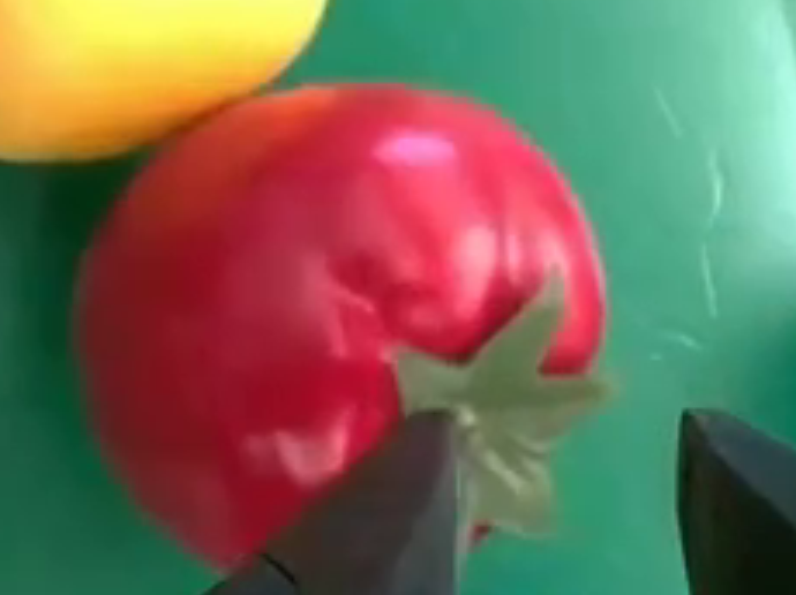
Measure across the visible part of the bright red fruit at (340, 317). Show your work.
Real span ≈ 6.7 cm
Opposite edges: (77, 350), (602, 285)
Span in the image = √((602 - 77)² + (350 - 285)²) = 529 px
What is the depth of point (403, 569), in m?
0.072
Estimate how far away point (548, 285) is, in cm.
13.8
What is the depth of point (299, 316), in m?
0.127
